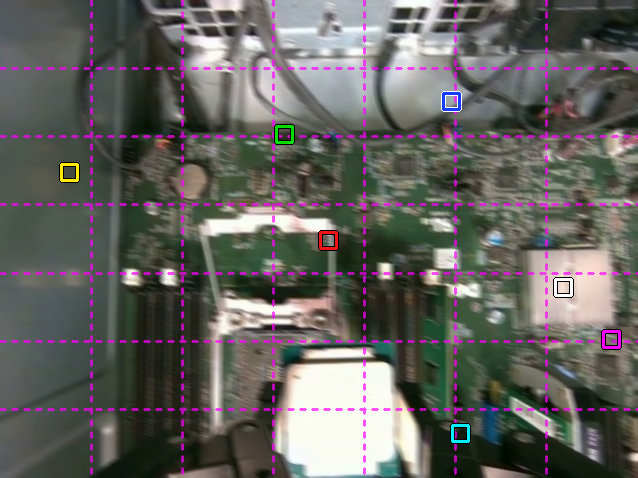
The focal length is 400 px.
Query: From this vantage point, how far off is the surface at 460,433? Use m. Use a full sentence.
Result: Measured from the camera, the surface at 460,433 is 0.103 metres away.
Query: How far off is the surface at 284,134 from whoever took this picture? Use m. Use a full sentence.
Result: Looking through the camera, the surface at 284,134 is about 0.226 metres away.
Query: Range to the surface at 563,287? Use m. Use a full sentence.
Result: The range from the camera to the surface at 563,287 is 0.209 metres.
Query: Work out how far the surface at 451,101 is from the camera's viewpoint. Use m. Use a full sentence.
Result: The camera sees the surface at 451,101 at a depth of 0.243 metres.
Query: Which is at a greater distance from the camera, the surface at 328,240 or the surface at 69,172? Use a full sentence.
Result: Of the surface at 328,240 and the surface at 69,172, the more remote from the camera is the surface at 328,240.
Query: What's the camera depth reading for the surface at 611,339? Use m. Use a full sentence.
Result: Looking through the camera, the surface at 611,339 is about 0.218 metres away.
